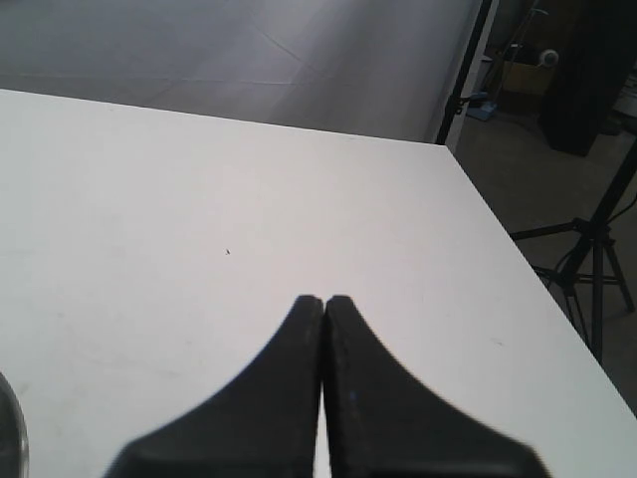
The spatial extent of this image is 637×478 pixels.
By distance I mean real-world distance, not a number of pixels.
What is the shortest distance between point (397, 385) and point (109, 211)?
1.389ft

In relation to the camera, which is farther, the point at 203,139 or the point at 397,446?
the point at 203,139

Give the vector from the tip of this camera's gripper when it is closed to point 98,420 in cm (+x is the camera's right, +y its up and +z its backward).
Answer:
(-12.7, -8.1, -16.2)

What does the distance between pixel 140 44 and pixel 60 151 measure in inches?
23.17

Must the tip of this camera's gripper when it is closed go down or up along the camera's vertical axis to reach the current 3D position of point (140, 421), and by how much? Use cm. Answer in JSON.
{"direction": "down", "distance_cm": 8.4}

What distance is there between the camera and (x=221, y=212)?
47.7cm

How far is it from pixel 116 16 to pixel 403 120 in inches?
25.96

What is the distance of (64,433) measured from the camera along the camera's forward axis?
27.3 centimetres

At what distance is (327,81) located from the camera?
110.5cm

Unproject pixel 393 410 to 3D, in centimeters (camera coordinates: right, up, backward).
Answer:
(1.0, -2.6, -6.7)

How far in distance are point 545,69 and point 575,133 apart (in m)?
0.597

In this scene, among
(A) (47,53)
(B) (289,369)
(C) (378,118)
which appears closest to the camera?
(B) (289,369)

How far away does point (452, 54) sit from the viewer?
3.643 ft

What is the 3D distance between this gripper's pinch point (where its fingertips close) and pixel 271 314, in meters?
0.262

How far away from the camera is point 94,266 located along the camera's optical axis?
38.5 centimetres

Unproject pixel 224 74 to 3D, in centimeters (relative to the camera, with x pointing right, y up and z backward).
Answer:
(-20.3, 31.3, -107.0)

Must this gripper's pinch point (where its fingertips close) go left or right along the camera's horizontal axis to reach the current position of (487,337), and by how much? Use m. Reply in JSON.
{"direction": "right", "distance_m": 0.135}

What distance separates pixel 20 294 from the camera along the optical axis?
349 millimetres

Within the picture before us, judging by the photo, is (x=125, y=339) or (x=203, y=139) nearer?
(x=125, y=339)

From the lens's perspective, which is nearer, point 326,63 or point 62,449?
point 62,449

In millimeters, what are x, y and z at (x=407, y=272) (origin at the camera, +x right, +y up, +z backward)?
(83, -50, -451)

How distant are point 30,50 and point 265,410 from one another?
3.780 ft

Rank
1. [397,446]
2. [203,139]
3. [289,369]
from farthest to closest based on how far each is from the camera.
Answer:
[203,139] > [289,369] > [397,446]

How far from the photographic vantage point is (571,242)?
6.850 ft

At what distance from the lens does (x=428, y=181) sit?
0.614 metres

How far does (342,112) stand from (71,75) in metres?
0.587

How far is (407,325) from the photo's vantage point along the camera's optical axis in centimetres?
39.3
